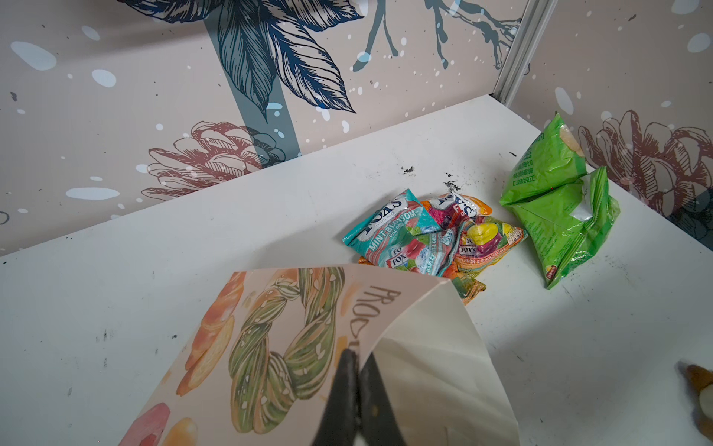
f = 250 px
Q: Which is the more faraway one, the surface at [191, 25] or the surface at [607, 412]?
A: The surface at [191, 25]
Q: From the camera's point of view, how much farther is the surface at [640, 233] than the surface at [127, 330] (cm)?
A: 6.5 cm
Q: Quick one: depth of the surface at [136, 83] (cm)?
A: 36.9 cm
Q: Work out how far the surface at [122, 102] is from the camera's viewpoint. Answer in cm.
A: 37.6 cm
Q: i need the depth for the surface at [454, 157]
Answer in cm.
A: 53.1 cm
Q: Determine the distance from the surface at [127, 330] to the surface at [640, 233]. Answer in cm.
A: 80.4 cm
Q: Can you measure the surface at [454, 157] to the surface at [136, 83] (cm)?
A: 56.1 cm
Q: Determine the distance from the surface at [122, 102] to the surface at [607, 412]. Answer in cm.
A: 74.1 cm
